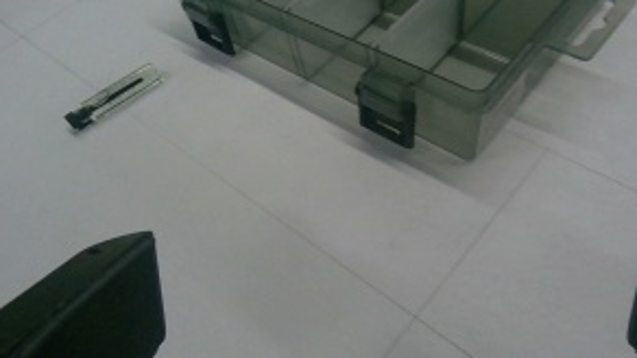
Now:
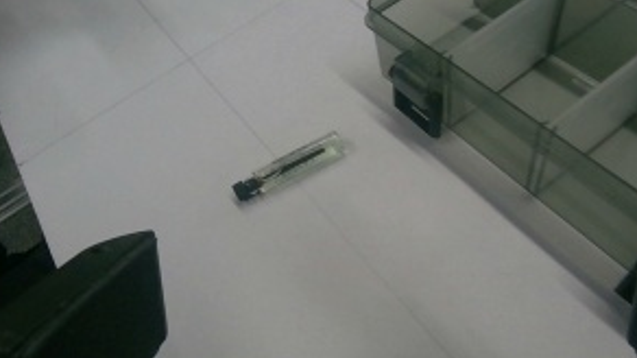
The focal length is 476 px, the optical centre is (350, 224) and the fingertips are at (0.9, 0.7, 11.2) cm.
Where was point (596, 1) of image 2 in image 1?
out of view
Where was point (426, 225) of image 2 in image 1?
[229, 118]
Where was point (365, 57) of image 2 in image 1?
[175, 10]
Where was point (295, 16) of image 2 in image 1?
out of view
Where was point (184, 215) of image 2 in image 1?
[26, 150]
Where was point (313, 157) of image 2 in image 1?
[134, 86]
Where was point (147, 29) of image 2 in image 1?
out of view
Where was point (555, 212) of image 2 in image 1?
[323, 88]
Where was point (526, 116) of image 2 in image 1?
[272, 7]
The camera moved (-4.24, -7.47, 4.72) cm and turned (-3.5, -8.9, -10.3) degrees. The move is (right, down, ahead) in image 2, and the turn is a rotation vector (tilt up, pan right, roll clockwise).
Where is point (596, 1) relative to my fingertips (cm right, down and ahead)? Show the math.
In image 1: out of view, so can't triangulate
Depth ≈ 18.0 cm
Right of the camera = (x − centre x) × depth / focal length = (596 − 350) × 18.0 / 476 = 9.3 cm
Down from the camera = (y − centre y) × depth / focal length = (1 − 224) × 18.0 / 476 = -8.4 cm
From the fingertips = (right, down, depth) − fingertips = (9.3, -8.4, 18.0) − (0.9, 0.7, 11.2) = (8.4, -9.1, 6.8) cm
Between the fingers? no
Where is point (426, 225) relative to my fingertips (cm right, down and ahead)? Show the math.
In image 1: (229, 118)
Lens distortion: small
With the camera's turn undone = (229, 118) rotated by (3.5, 8.9, 10.3) degrees = (327, 77)
Disparity in y = 77 − 225 = -148 px
Pixels from centre = 77 − 224 = -147 px
Depth = (focal length × move down − pixels from centre × move ahead) / disparity = (476 × (-7.47) − (-147) × 4.72) / (-148) = (-3555.72 − (-693.84)) / (-148) = -2861.88 / (-148) = 19.3 cm
Right of the camera = (x − centre x) × depth / focal length = (426 − 350) × 19.3 / 476 = 3.1 cm
Down from the camera = (y − centre y) × depth / focal length = (225 − 224) × 19.3 / 476 = 0.0 cm
From the fingertips = (right, down, depth) − fingertips = (3.1, 0.0, 19.3) − (0.9, 0.7, 11.2) = (2.2, -0.7, 8.1) cm
Between the fingers? no
